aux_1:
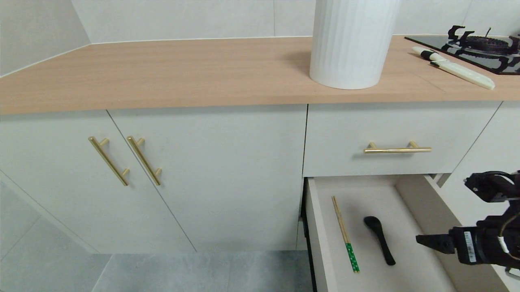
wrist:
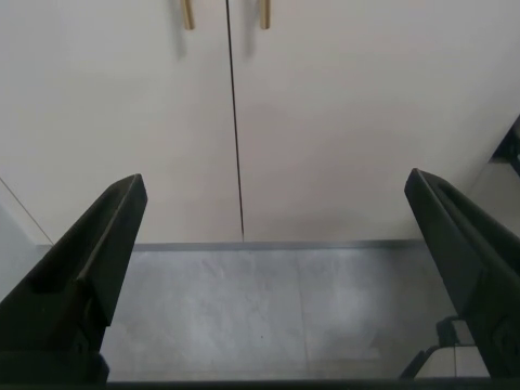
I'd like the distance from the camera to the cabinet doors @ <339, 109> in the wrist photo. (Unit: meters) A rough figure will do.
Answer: 0.51
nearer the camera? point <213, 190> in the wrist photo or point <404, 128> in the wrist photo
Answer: point <404, 128> in the wrist photo
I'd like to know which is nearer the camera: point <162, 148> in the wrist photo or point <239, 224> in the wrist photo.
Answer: point <162, 148> in the wrist photo
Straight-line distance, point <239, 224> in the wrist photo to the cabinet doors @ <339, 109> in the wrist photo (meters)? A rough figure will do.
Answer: 0.33
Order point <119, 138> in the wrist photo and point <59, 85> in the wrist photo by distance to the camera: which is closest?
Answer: point <59, 85> in the wrist photo
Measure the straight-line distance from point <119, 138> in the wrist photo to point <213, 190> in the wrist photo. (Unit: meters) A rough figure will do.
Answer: 0.19
